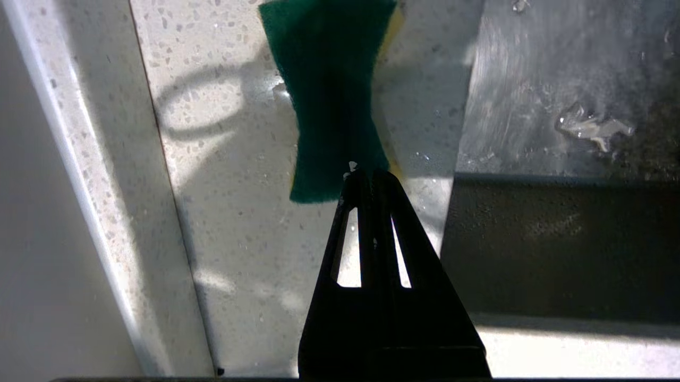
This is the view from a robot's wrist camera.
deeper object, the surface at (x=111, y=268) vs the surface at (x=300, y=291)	the surface at (x=300, y=291)
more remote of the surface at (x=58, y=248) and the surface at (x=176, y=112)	the surface at (x=176, y=112)
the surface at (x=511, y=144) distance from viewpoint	0.373m
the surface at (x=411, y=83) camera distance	0.161m
